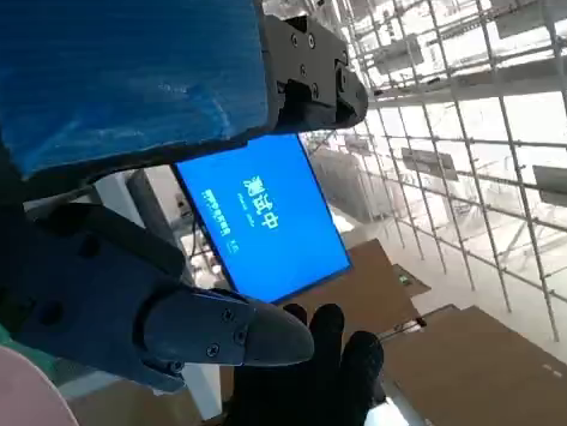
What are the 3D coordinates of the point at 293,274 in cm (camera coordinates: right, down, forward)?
(2.6, 16.7, 128.2)

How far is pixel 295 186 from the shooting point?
124.8 cm

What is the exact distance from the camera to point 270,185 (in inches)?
48.73

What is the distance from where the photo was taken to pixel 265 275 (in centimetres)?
127.2

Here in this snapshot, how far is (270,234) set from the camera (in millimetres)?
1259

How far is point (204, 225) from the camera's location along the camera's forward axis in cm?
123.1

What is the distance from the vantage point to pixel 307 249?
4.198ft

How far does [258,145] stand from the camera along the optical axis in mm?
1215

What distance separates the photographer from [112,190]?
3.112ft

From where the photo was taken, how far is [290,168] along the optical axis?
1238 millimetres
